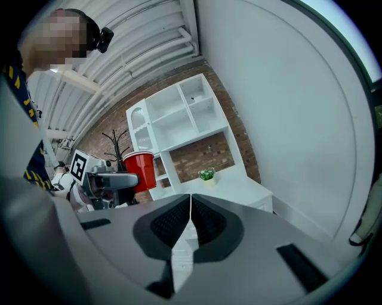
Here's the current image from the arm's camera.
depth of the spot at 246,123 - 39.4 inches
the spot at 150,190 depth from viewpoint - 35.0 inches
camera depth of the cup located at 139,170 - 6.5 inches
